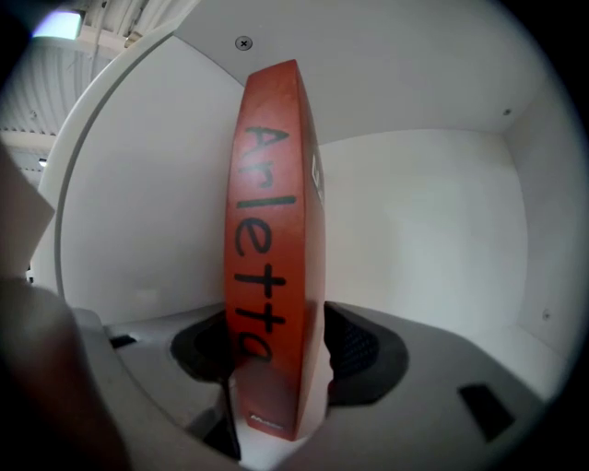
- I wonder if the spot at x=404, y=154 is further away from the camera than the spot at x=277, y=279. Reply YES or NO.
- YES.
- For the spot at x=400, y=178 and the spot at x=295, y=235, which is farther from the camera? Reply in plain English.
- It's the spot at x=400, y=178.
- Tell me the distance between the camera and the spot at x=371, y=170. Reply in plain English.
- Roughly 16.8 centimetres from the viewpoint.
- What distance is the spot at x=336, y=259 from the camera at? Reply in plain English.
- The camera is 18.5 centimetres from the spot at x=336, y=259.
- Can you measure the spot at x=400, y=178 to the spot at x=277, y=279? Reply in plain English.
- Roughly 19.8 centimetres in a straight line.
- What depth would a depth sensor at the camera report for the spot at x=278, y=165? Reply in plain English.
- Roughly 5.5 centimetres.
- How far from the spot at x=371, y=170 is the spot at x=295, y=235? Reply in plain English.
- 18.0 centimetres
